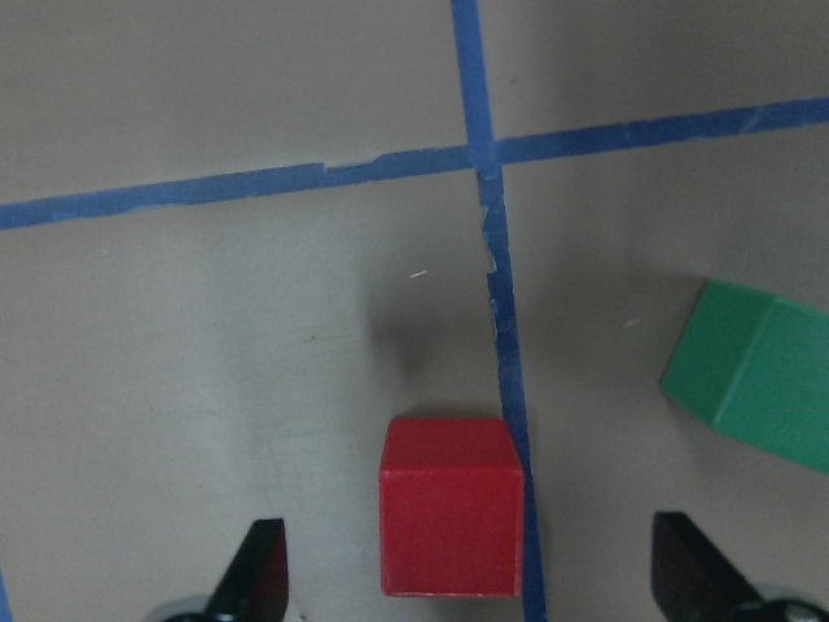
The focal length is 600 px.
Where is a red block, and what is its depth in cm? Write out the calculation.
Location: (450, 472)
Opposite edges: (451, 419), (451, 595)
Size in the image = 595 − 419 = 176 px
Actual size ≈ 6.4 cm
Depth = focal length × actual size ÷ size in the image = 600 × 6.4 ÷ 176 = 21.8 cm
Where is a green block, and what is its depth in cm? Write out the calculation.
Location: (749, 362)
Opposite edges: (739, 440), (792, 302)
Size in the image = √((792 − 739)² + (440 − 302)²) = 148 px
Actual size ≈ 4.8 cm
Depth = focal length × actual size ÷ size in the image = 600 × 4.8 ÷ 148 = 19.5 cm
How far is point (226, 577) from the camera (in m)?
0.12
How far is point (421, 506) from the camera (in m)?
0.20
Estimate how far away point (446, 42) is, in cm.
22.4
